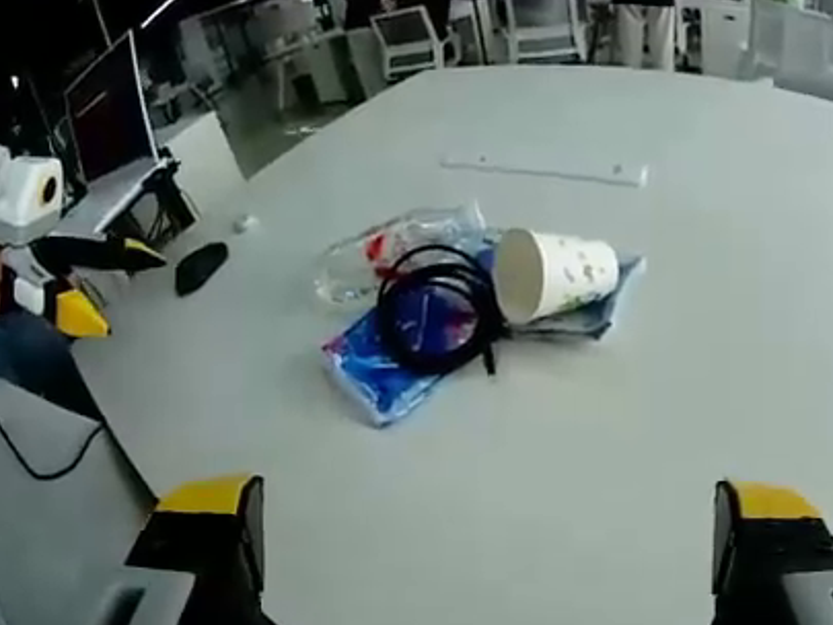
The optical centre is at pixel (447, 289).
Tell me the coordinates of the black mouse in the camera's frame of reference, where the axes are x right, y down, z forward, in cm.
(-39.4, -4.6, 53.3)
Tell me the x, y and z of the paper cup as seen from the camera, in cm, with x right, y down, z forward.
(4.7, -1.4, 29.2)
